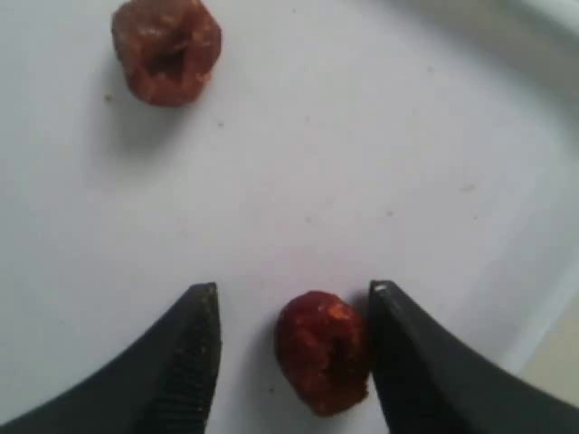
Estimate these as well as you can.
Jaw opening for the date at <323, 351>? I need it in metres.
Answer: 0.02
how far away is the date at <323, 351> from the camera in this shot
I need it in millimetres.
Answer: 107
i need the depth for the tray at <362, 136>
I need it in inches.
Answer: 5
